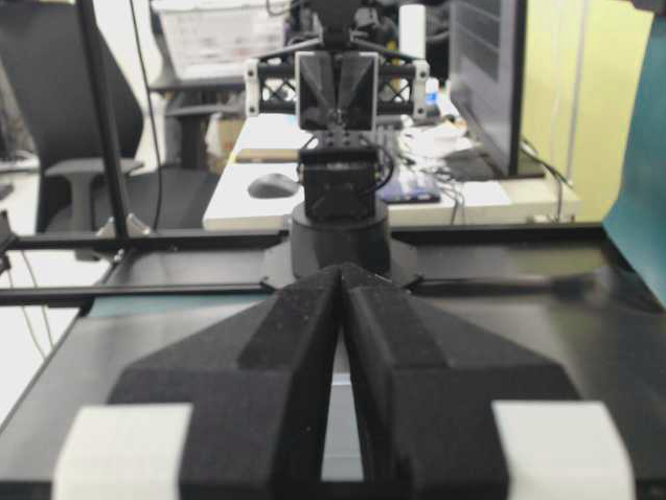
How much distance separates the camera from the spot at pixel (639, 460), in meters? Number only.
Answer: 0.560
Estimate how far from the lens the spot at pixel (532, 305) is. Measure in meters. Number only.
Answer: 0.768
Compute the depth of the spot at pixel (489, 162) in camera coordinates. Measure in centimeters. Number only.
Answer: 135.9
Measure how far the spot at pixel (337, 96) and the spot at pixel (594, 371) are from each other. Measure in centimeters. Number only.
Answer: 36.4
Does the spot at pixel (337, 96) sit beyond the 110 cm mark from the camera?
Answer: No
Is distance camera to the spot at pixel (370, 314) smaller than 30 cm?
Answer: Yes
